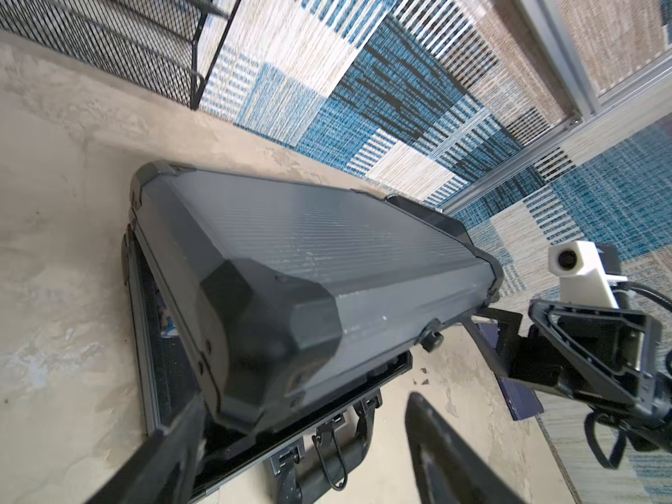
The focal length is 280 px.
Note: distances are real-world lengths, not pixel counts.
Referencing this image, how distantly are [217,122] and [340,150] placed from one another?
26.6 centimetres

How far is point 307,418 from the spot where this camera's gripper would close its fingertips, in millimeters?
192

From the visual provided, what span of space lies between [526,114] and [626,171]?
22.8cm

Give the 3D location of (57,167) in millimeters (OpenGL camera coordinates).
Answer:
(-277, 78, -249)

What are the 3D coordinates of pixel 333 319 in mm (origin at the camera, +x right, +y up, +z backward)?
(-2, -30, -136)

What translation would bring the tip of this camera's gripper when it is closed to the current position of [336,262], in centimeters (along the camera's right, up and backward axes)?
(1.0, 4.2, -9.1)

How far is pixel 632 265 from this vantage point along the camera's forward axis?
0.642 metres

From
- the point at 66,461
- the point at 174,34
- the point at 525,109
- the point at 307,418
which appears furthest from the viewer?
the point at 525,109

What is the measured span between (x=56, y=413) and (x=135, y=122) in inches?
12.05

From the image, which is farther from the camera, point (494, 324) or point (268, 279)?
point (494, 324)

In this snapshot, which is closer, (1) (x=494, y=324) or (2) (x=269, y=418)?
(2) (x=269, y=418)

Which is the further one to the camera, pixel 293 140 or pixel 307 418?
pixel 293 140

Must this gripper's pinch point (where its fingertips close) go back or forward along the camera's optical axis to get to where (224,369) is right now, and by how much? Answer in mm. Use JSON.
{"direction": "forward", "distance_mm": 19}

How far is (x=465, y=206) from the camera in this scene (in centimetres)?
89.6

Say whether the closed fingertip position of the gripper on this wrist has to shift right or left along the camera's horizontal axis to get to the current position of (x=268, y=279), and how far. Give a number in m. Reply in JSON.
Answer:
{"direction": "left", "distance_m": 0.022}

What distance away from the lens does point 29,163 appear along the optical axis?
234 mm

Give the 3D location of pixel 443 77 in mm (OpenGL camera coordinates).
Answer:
(191, 297, -530)

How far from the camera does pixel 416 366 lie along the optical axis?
1.562 feet

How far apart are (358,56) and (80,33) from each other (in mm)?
374

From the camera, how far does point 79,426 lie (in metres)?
0.189

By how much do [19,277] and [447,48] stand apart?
2.032ft

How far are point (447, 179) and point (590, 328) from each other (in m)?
0.604

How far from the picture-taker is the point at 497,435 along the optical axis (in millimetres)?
542

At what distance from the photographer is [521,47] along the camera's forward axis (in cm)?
52.4

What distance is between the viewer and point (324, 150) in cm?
59.0

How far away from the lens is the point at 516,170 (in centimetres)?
80.5

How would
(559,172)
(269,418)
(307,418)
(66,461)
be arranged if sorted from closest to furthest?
(269,418) < (66,461) < (307,418) < (559,172)
